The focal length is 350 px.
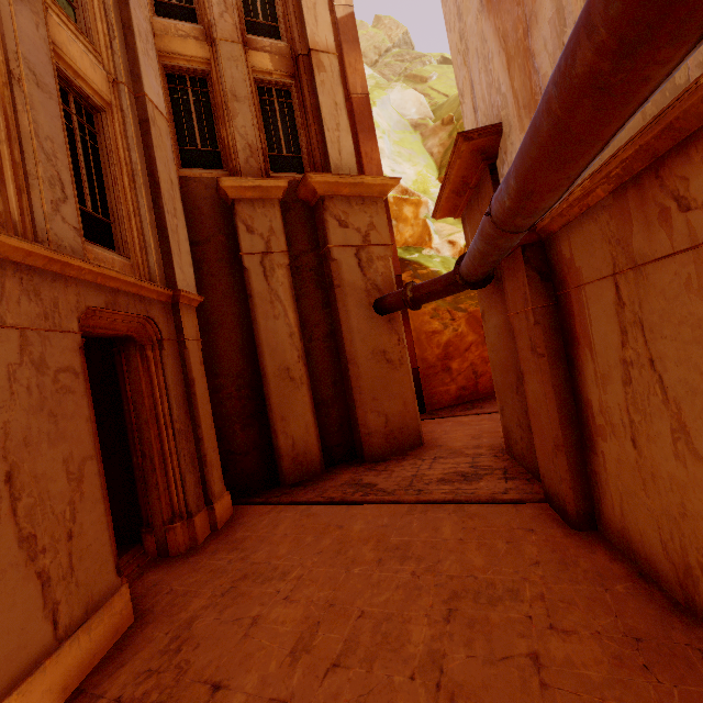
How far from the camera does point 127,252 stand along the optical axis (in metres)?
6.17

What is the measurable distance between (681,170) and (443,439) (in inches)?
336

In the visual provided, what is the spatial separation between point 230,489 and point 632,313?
8.37 metres

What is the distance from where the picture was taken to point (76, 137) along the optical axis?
5.62m

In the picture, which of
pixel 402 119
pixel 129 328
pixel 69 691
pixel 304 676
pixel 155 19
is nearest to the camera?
pixel 304 676

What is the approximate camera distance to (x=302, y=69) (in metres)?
9.87

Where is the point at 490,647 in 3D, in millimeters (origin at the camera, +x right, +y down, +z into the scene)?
(1255, 2675, 3176)

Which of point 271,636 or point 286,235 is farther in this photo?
point 286,235

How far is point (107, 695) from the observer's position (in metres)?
3.39

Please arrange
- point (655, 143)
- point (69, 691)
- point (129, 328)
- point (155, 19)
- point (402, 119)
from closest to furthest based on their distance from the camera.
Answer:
point (655, 143), point (69, 691), point (129, 328), point (155, 19), point (402, 119)

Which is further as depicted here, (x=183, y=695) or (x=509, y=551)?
(x=509, y=551)

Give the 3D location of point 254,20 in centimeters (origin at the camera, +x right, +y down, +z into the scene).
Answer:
(-273, -930, 988)

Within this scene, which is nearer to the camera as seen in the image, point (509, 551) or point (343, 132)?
point (509, 551)

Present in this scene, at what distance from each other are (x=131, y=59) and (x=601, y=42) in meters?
8.67

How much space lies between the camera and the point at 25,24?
14.6 feet

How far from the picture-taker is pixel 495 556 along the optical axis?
14.6ft

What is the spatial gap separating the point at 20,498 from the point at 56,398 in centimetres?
107

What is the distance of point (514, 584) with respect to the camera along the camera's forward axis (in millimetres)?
3896

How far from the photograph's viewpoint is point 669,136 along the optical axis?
8.08ft

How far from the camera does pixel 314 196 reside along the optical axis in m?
9.34

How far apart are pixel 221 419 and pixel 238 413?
16.5 inches

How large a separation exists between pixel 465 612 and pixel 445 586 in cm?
45

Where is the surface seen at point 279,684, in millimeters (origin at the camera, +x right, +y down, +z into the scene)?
(-650, 3012, 3176)
